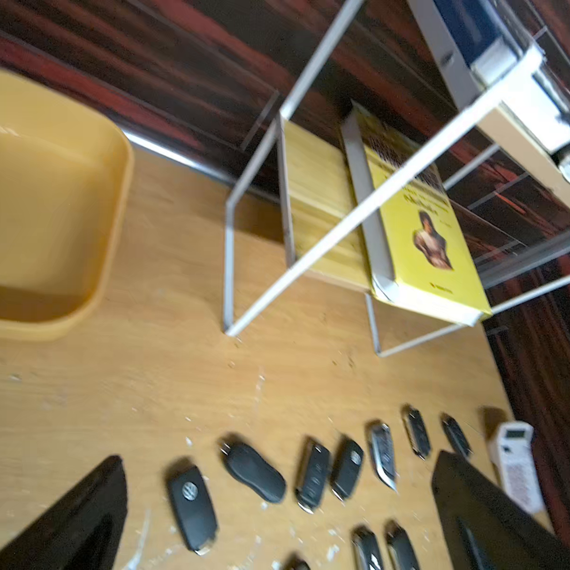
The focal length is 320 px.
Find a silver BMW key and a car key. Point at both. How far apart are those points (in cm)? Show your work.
Silver BMW key: at (380, 434), depth: about 46.8 cm
Car key: at (190, 499), depth: about 30.2 cm
Difference in the image plane: about 23.4 cm
Depth difference = 46.8 - 30.2 = 16.6 cm
Straight-line distance = sqrt(difference in the image plane^2 + depth difference^2) = sqrt(23.4^2 + 16.6^2) = 28.7 cm
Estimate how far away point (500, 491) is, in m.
0.065
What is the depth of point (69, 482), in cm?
27.5
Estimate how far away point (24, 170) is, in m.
0.362
